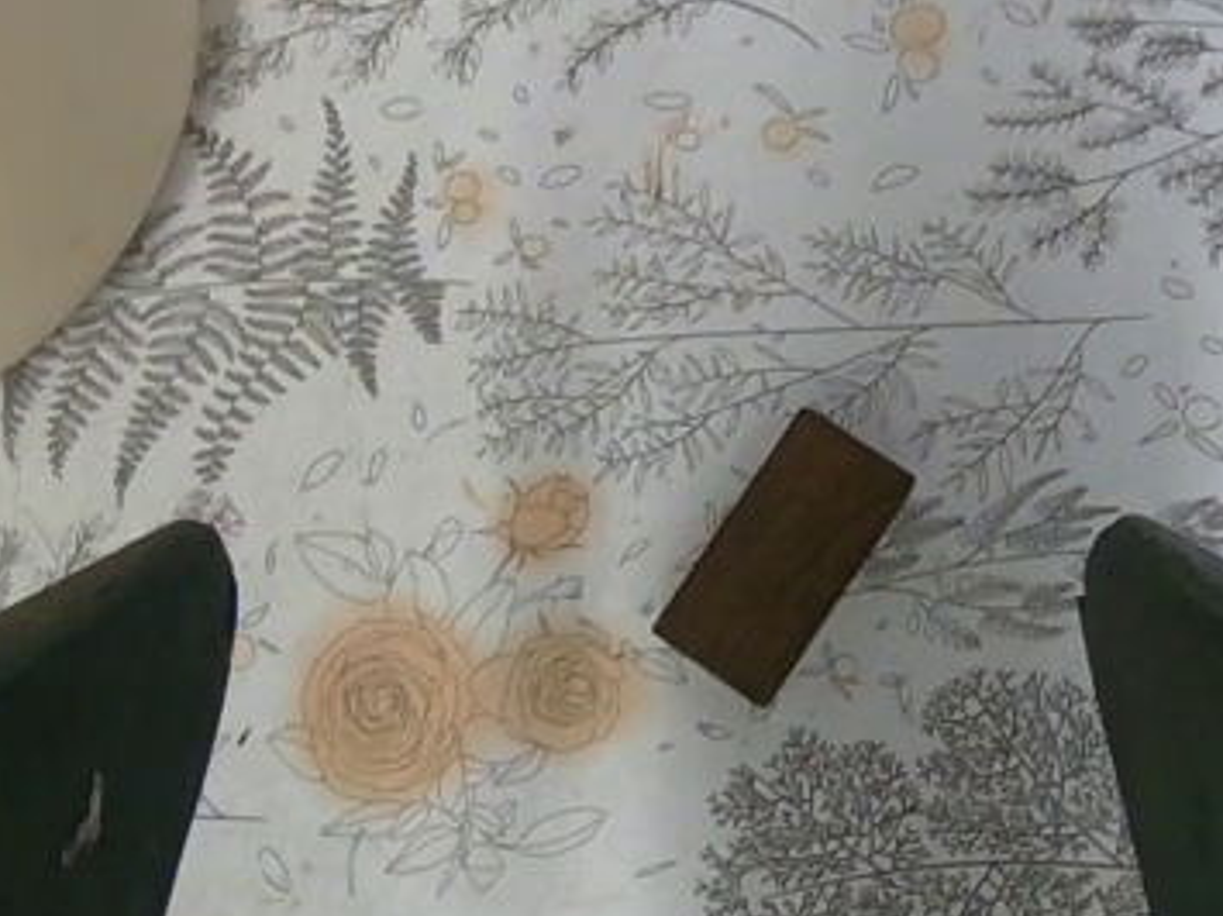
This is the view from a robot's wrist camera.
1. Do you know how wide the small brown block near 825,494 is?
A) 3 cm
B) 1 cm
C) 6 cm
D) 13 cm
A
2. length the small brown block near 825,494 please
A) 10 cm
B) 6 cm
B
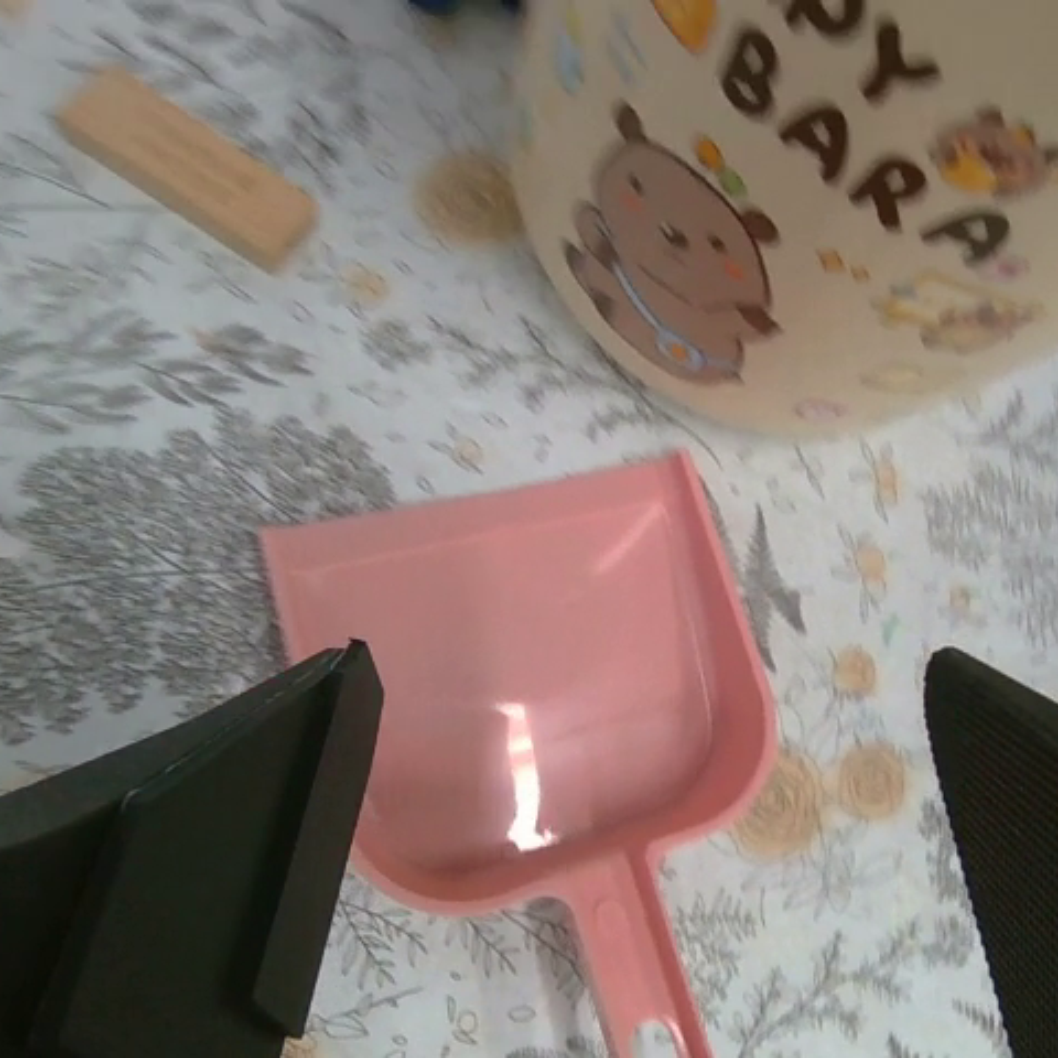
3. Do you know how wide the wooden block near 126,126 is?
3 cm
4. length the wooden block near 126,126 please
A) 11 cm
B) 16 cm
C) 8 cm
C
